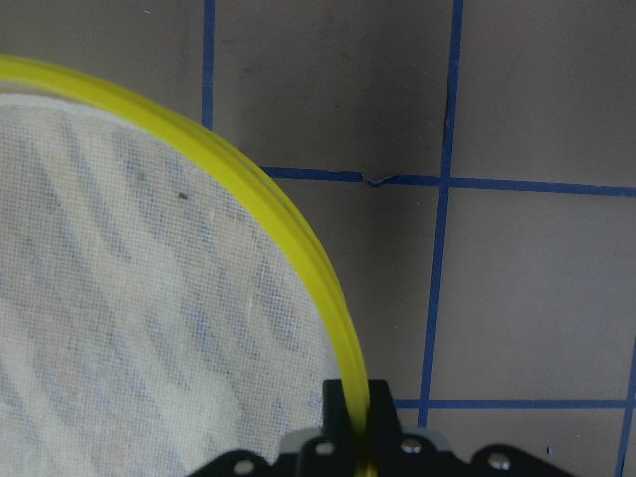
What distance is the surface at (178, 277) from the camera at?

Approximately 0.171 m

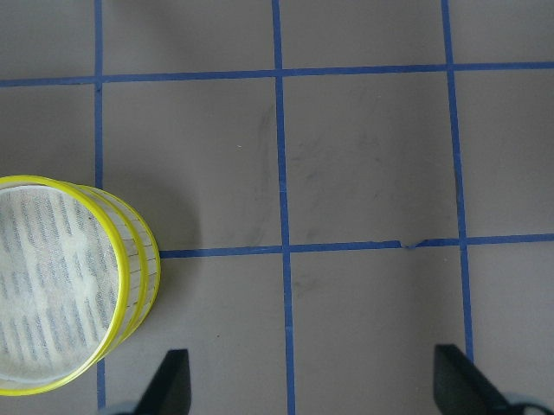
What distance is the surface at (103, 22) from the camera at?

Approximately 0.534 m

